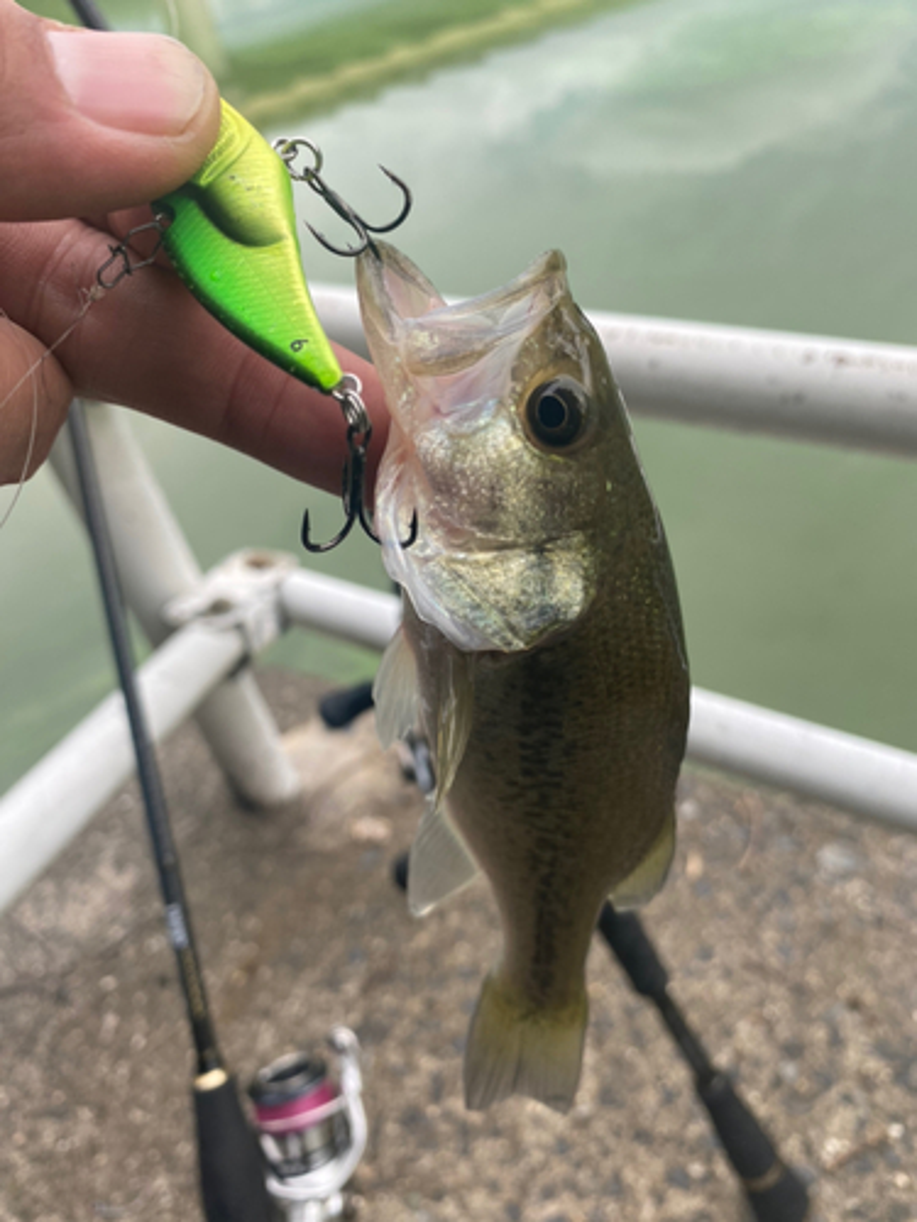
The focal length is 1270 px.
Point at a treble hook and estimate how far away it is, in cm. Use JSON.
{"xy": [355, 472], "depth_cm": 18.4}
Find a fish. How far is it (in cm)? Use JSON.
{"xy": [526, 646], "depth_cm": 19.5}
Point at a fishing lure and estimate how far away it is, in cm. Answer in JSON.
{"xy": [267, 272], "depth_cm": 17.7}
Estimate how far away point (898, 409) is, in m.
0.244
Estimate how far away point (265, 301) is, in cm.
17.7
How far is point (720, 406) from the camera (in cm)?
26.6
